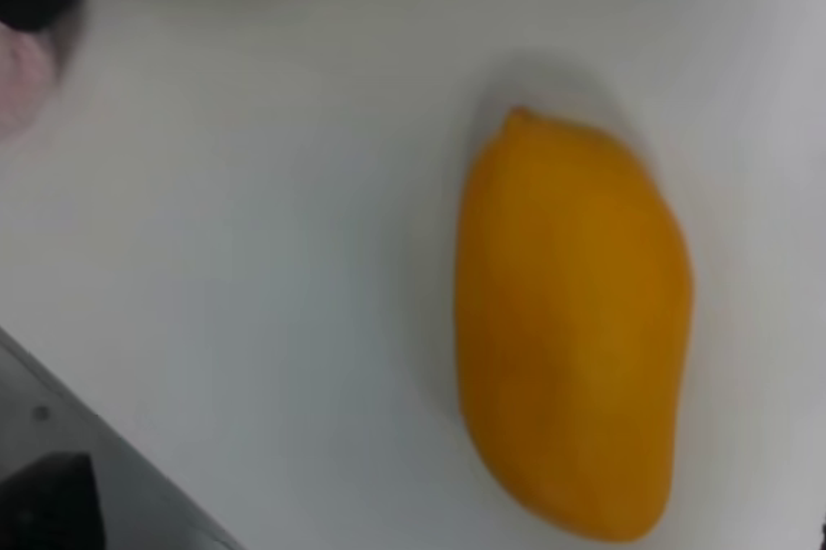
**Question:** How wide does the hand have to open to take the mango in inches? Leave out the unit.
**Answer:** 2.7

**Question:** Please tell me the depth of the mango as seen from the camera. (Unit: inches) Leave out the unit.
**Answer:** 9.1

**Question:** How far does the mango extend at its longest in inches? Leave out the unit.
**Answer:** 5.0

